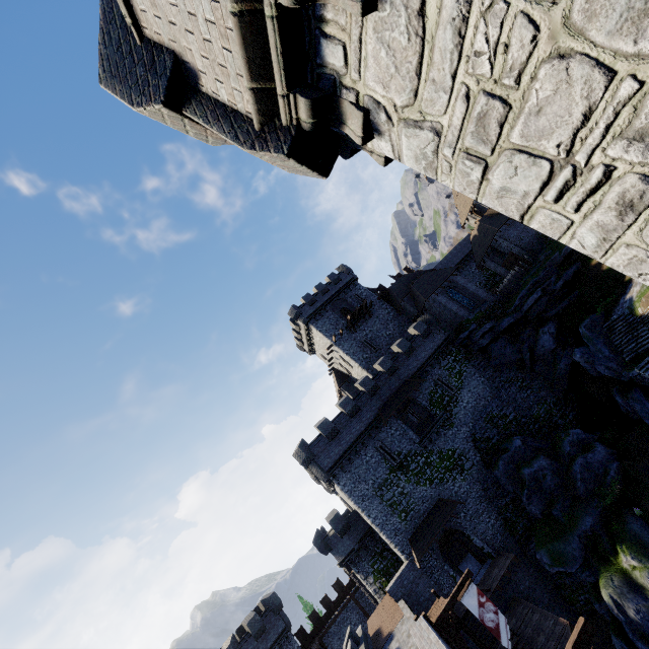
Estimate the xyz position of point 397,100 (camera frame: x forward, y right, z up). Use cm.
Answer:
(278, 62, 192)

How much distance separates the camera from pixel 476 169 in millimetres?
2697

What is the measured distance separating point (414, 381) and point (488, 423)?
775 cm

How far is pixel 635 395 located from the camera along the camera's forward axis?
24500mm

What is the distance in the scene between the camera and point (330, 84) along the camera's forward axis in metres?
3.17

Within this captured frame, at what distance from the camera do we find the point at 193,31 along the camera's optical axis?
3.54m

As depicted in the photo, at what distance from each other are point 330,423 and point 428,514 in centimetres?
1131

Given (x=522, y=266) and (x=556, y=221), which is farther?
(x=522, y=266)

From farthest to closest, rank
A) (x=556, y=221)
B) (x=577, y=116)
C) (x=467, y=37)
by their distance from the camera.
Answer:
(x=556, y=221) → (x=467, y=37) → (x=577, y=116)

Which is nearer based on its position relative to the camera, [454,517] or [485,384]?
[454,517]

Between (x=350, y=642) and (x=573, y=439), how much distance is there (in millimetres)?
22289

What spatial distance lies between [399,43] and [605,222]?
6.58ft

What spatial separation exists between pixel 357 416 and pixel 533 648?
18777 mm

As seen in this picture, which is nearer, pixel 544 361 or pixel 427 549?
pixel 427 549

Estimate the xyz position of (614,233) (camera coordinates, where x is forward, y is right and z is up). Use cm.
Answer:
(229, 204, 64)

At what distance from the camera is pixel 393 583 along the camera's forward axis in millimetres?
25562

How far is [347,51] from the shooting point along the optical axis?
2811mm

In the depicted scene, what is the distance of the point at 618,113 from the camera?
73.4 inches

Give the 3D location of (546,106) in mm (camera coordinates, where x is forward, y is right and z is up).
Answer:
(2080, 1420, 1394)

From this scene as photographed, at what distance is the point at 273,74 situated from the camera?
3264mm

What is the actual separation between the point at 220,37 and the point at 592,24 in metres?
3.21

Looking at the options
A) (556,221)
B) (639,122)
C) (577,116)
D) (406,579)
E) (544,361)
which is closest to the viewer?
(639,122)

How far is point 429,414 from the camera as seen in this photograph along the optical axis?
3250 centimetres
